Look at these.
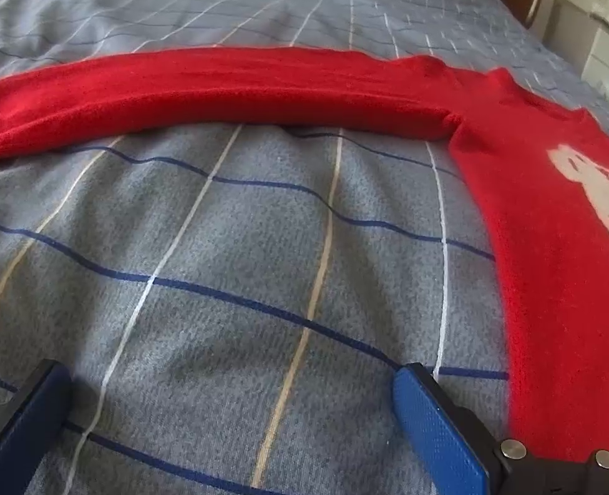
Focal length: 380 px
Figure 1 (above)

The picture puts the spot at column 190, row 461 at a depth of 7.8 cm.
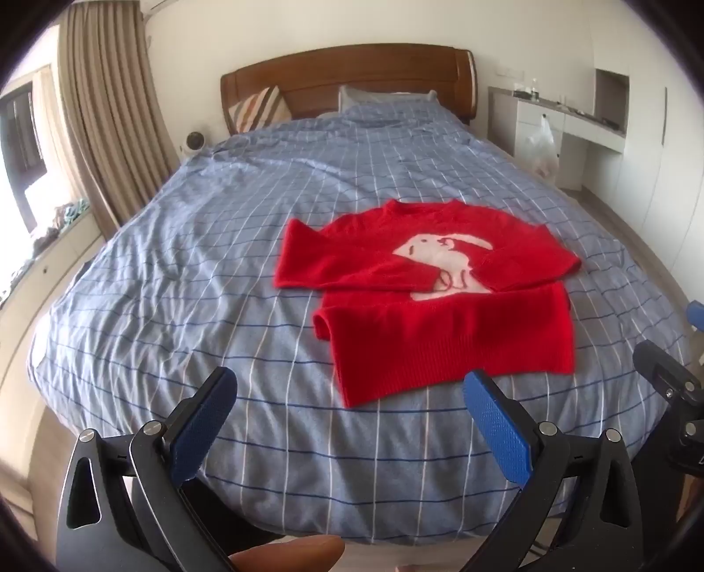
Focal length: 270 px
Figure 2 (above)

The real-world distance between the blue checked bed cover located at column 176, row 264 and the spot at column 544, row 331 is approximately 63.4 cm.
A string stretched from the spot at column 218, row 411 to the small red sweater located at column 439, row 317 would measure 23.9 cm.
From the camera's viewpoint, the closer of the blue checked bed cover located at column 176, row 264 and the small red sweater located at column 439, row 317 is the small red sweater.
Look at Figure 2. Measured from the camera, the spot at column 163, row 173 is 178.7 cm away.
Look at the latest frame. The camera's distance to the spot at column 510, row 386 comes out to 23.8 cm.
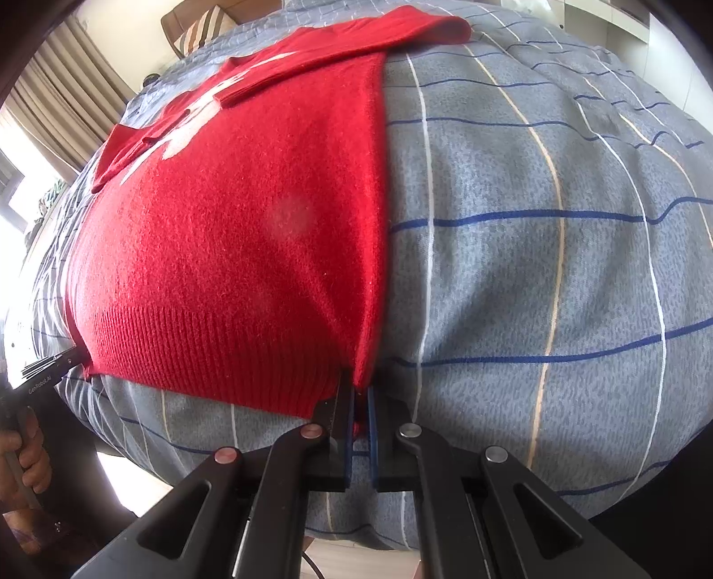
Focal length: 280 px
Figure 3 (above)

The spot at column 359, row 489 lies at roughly 9.2 cm from the camera.
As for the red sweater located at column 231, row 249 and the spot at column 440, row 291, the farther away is the red sweater located at column 231, row 249.
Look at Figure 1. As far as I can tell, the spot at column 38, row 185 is 12.1 cm from the camera.
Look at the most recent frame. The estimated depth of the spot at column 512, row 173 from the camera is 7.9 cm.
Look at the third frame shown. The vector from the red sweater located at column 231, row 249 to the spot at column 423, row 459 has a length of 9.8 cm.
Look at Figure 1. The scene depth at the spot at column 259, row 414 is 8.9 cm.
